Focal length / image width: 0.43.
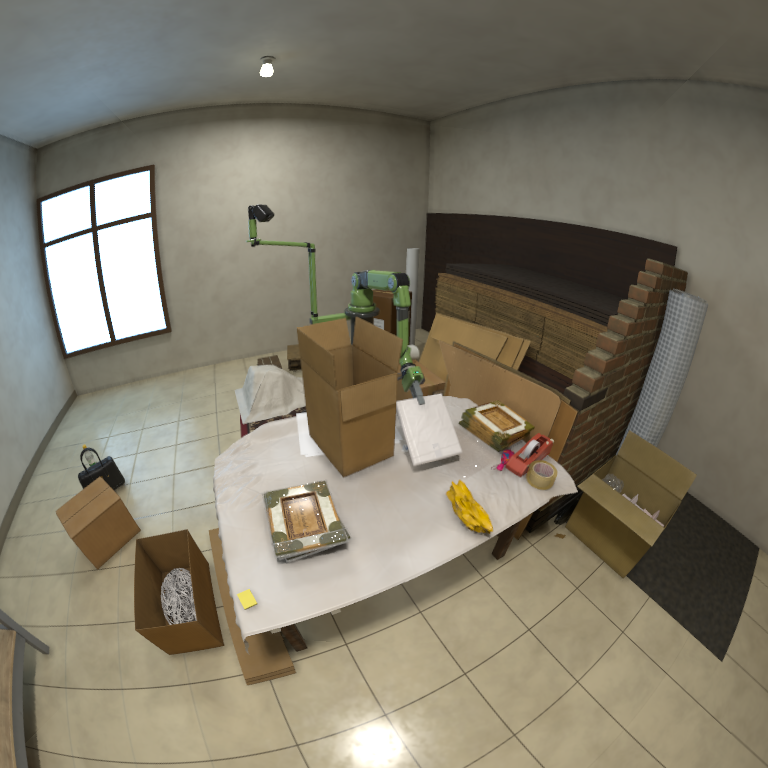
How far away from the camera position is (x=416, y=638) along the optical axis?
1.016m

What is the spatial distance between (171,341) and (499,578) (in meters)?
3.427

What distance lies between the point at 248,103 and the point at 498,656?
14.214 ft

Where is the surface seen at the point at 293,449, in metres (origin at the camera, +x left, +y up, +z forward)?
(0.347, -0.251, 1.222)

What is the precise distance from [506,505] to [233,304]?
3099 mm

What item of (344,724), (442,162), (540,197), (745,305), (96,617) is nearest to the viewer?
(344,724)

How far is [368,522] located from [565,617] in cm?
101.5

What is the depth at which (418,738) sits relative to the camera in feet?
2.106

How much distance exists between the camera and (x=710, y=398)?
4.435ft

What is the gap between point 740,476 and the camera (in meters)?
1.146

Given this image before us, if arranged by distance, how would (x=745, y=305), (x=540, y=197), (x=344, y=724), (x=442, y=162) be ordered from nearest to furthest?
1. (x=344, y=724)
2. (x=745, y=305)
3. (x=540, y=197)
4. (x=442, y=162)

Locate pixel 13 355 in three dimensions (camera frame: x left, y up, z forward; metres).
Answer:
(2.940, 0.226, 1.417)

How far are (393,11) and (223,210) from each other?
7.600ft

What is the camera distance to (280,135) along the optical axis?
250.0 centimetres

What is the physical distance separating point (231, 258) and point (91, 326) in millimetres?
1654

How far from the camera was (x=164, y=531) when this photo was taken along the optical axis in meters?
1.364

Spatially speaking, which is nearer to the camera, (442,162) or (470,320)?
(470,320)

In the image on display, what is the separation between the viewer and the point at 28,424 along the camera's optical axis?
1.541 m

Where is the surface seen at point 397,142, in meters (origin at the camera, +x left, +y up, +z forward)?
(-0.152, 2.714, 3.032)

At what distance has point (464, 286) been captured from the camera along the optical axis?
7.149 feet

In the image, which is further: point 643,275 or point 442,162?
point 442,162

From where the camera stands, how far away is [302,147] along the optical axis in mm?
2656

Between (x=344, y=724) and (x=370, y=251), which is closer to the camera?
(x=344, y=724)
